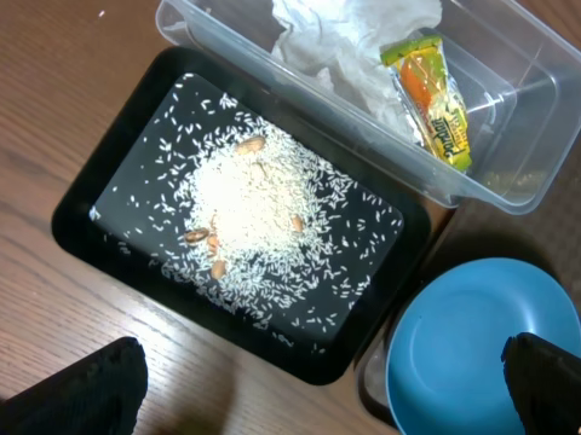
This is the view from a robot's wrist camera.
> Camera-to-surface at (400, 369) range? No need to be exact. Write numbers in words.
Thirty-eight centimetres
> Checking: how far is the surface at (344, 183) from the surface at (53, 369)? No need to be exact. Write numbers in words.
Thirty-one centimetres
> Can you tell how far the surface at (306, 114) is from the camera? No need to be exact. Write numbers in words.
Thirty-six centimetres
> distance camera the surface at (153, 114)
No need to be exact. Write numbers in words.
Thirty-five centimetres
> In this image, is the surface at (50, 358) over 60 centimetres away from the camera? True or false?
False
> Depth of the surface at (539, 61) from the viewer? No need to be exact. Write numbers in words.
Thirty centimetres
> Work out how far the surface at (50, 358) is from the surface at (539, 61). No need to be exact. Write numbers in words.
Forty-nine centimetres
